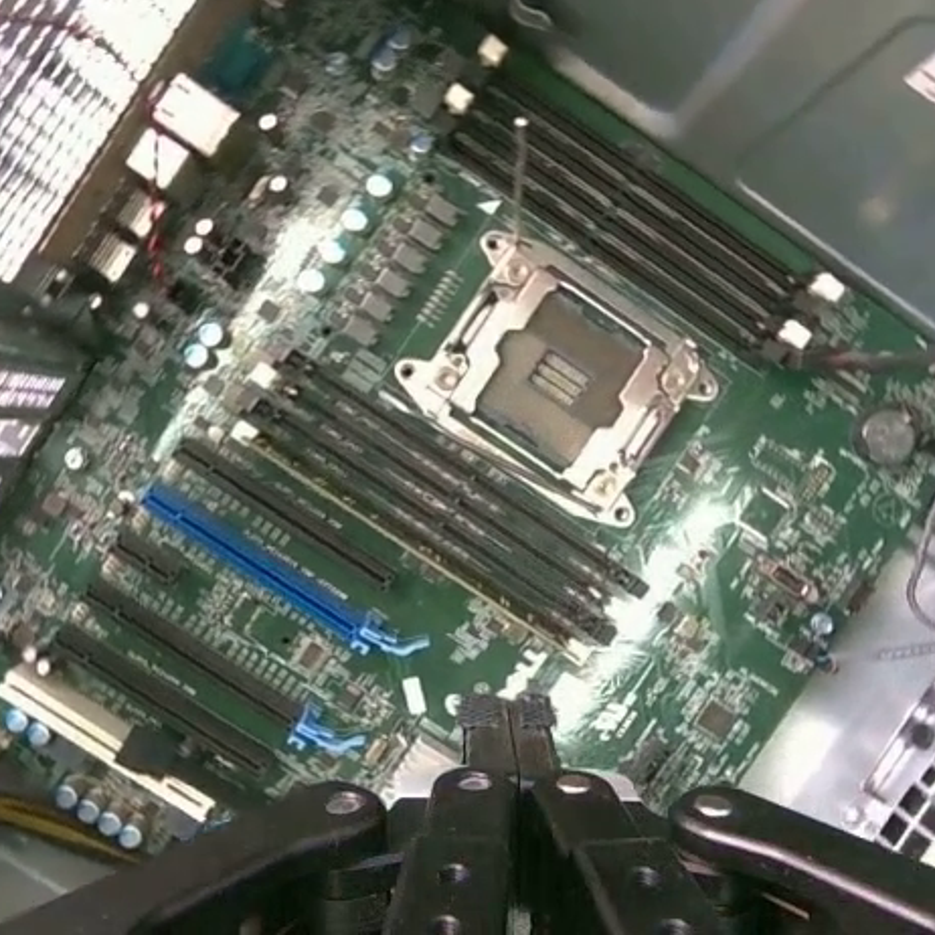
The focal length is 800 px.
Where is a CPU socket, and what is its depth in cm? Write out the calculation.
Location: (557, 379)
Endpoints: (462, 316), (654, 441)
Size in pixels = sqrt((654 - 462)^2 + (441 - 316)^2) = 229 px
Physical size ≈ 8.3 cm
Depth = focal length * physical size / size in pixels = 800 * 8.3 / 229 = 29.0 cm
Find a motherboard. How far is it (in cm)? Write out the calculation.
Location: (452, 413)
Endpoints: (100, 310), (772, 727)
Size in pixels = sqrt((772 - 100)^2 + (727 - 310)^2) = 791 px
Physical size ≈ 29.4 cm
Depth = focal length * physical size / size in pixels = 800 * 29.4 / 791 = 29.7 cm
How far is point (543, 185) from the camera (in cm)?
28.8
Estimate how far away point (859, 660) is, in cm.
30.7
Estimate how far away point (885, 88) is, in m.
0.200
